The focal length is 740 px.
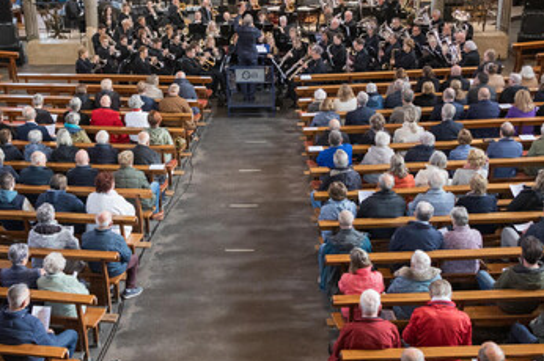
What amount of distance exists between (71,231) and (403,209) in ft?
9.57

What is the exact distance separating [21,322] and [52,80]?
8972mm

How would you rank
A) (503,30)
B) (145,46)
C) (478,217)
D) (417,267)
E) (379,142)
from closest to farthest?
(417,267) → (478,217) → (379,142) → (145,46) → (503,30)

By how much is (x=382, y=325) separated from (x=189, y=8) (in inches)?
538

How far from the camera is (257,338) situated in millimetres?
6187

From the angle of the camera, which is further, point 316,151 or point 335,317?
point 316,151

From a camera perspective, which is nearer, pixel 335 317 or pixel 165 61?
pixel 335 317

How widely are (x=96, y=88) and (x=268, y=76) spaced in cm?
283

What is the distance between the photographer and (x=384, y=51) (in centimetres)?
1262

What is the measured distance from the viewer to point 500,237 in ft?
21.9

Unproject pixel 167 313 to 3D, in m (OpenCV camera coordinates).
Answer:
(-0.93, 1.18, 6.55)

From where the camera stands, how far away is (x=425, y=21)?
13.1m

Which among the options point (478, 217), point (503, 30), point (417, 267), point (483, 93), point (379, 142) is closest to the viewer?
point (417, 267)

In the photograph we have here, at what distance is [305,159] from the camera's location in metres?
10.1

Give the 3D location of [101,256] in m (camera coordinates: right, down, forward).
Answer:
(-1.39, 0.62, 5.96)

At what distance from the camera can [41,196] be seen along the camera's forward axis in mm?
6800

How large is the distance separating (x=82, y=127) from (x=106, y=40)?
12.6ft

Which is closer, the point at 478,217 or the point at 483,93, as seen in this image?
the point at 478,217

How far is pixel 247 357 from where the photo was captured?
5952mm

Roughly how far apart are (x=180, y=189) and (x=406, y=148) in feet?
9.14

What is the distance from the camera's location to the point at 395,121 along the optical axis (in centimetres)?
910

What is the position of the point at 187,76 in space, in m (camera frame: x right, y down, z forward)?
(-1.43, -1.77, 12.38)

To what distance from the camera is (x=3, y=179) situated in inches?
261
